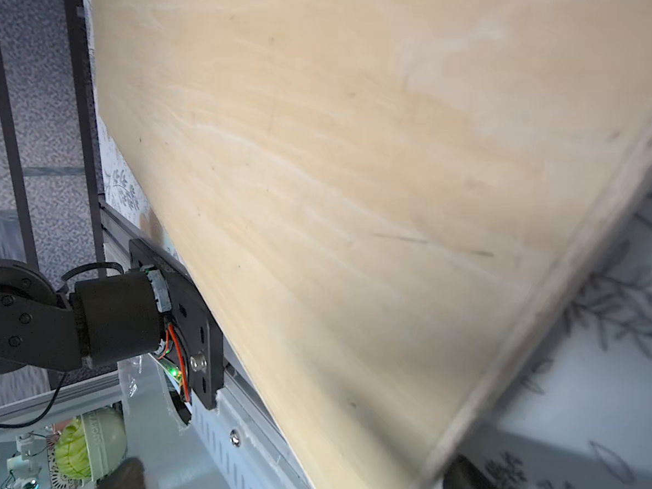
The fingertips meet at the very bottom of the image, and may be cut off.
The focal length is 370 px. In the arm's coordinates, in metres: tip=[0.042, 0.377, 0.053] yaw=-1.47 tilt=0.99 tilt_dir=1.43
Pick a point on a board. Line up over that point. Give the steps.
Board: at (397, 118)
Spot straight below the gripper: (376, 432)
Offset right in the image ≈ 0.003 m
Offset up in the image ≈ 0.082 m
Image right, in the arm's axes = (cos(yaw), sin(yaw)) = (cos(-1.47), sin(-1.47)) = (0.101, -0.995)
Image up, in the arm's axes = (-sin(yaw), cos(yaw)) = (0.995, 0.101)
Move = offset right × image right + offset up × image up = 0.003 × (0.101, -0.995) + 0.082 × (0.995, 0.101) = (0.082, 0.005) m
Goal = tip + move = (0.042, 0.377) + (0.082, 0.005) = (0.124, 0.382) m
Distance to move = √(0.082² + 0.005²) = 0.082 m
Lined up already (within 0.02 m)? 0.082 ≥ 0.02, so no
